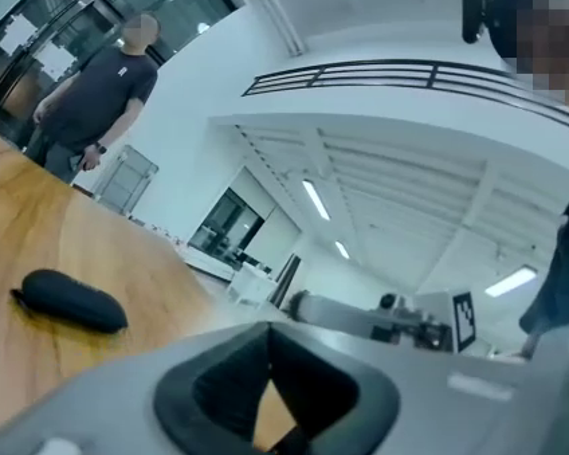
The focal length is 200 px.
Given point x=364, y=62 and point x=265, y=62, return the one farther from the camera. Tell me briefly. Of point x=364, y=62 and point x=265, y=62, the one sitting further away is point x=265, y=62.
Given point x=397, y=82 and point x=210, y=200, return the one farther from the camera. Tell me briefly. Of point x=397, y=82 and point x=210, y=200, the one sitting further away is point x=210, y=200.
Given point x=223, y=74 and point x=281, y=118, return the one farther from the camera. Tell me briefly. Of point x=223, y=74 and point x=281, y=118, the one sitting further away is point x=223, y=74.
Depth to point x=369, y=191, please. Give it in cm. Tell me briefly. Point x=369, y=191 is at a depth of 250 centimetres.
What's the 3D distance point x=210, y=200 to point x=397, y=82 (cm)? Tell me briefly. Between point x=210, y=200 and point x=397, y=82, the distance is 316 centimetres.
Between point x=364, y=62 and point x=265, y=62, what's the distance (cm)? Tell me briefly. Between point x=364, y=62 and point x=265, y=62, the distance is 196 centimetres.
